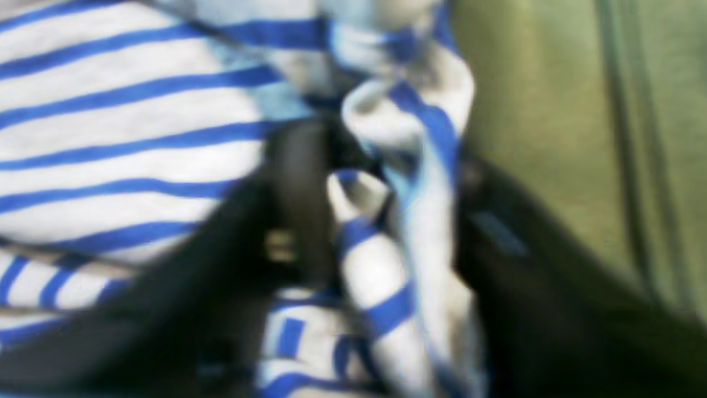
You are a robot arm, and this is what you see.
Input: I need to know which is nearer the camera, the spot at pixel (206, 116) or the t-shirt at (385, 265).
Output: the t-shirt at (385, 265)
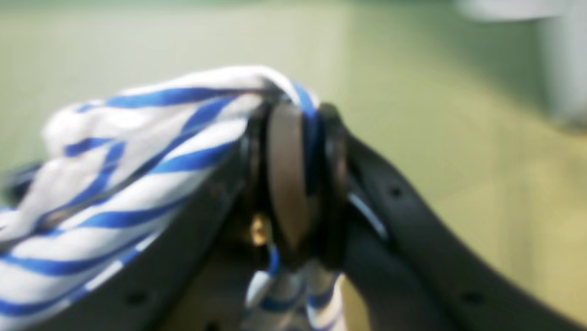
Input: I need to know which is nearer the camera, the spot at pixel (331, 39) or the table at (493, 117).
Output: the table at (493, 117)
